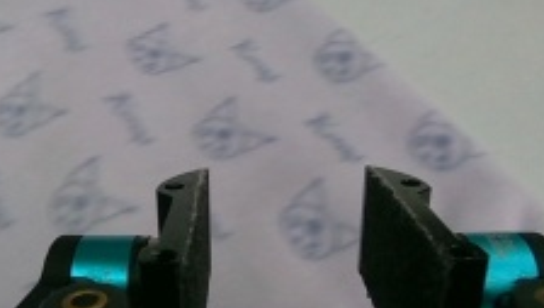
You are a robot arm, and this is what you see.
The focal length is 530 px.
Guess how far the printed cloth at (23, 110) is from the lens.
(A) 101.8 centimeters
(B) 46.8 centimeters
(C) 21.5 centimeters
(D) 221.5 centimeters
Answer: (C) 21.5 centimeters
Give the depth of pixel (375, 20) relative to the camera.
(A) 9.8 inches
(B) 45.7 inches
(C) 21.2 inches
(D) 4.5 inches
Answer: (A) 9.8 inches
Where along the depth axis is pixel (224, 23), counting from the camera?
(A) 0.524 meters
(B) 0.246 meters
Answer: (B) 0.246 meters
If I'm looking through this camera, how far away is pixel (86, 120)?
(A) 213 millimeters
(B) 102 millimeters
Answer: (A) 213 millimeters
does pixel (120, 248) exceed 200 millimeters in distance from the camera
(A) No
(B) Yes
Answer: (A) No
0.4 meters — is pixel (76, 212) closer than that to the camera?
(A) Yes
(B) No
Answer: (A) Yes
